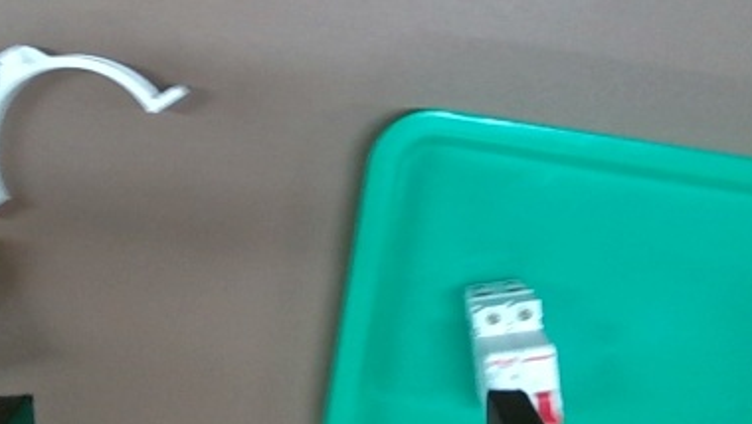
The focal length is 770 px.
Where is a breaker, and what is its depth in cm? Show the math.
Pixel: (515, 349)
Edges: (476, 363), (556, 352)
Span in the image = √((556 - 476)² + (363 - 352)²) = 81 px
Actual span ≈ 4.2 cm
Depth = focal length · actual span / span in the image = 770 · 4.2 / 81 = 39.9 cm
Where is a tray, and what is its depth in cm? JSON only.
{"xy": [745, 282], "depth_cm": 45.2}
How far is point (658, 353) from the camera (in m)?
0.461
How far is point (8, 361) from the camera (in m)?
0.481
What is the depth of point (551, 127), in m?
0.430
